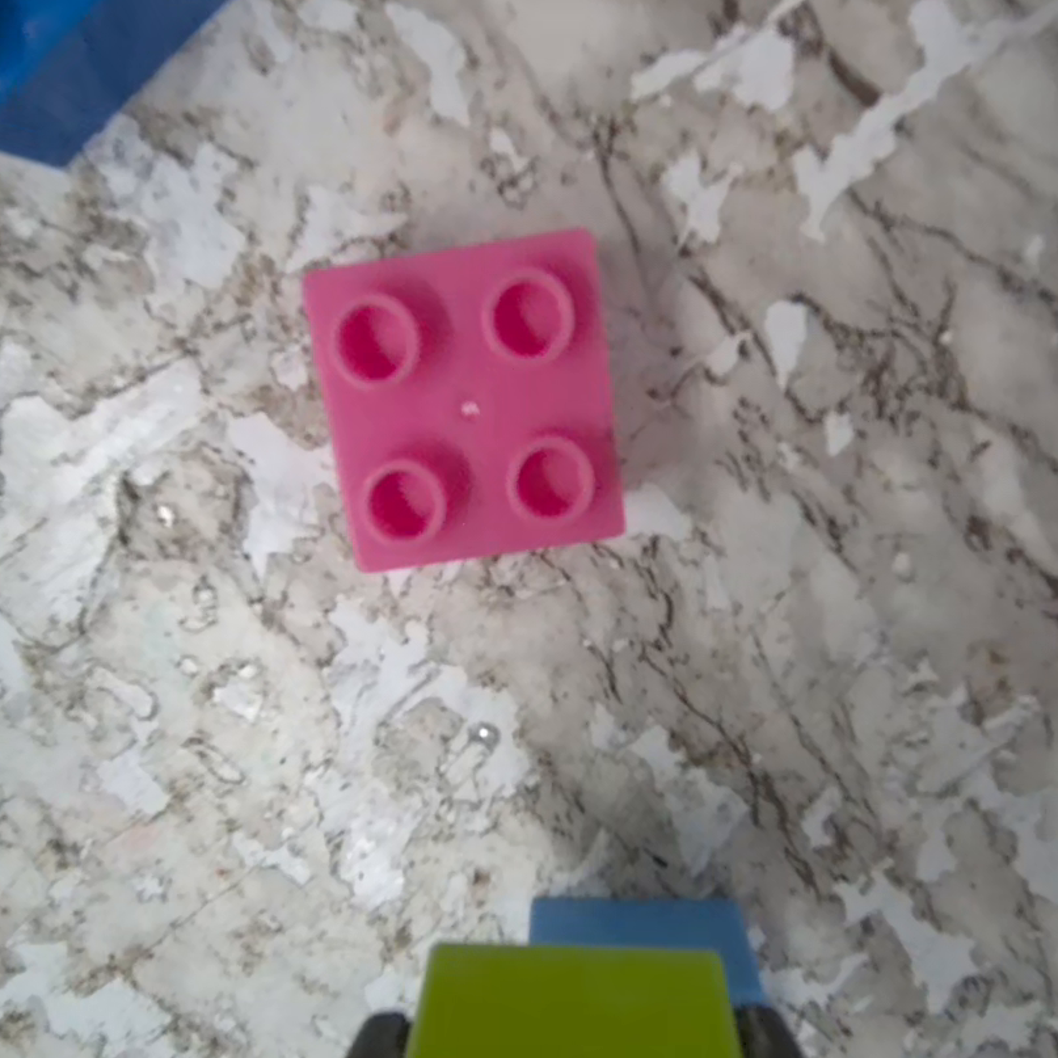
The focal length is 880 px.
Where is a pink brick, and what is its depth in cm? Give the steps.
Location: (458, 340)
Opposite edges: (331, 425), (609, 381)
Span in the image = √((609 - 331)² + (425 - 381)²) = 281 px
Physical span ≈ 3.0 cm
Distance from the camera = focal length × physical span / span in the image = 880 × 3.0 / 281 = 9.4 cm
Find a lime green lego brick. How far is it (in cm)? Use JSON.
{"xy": [555, 1035], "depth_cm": 7.9}
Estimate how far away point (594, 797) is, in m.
0.129
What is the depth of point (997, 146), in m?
0.107
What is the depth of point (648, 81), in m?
0.106
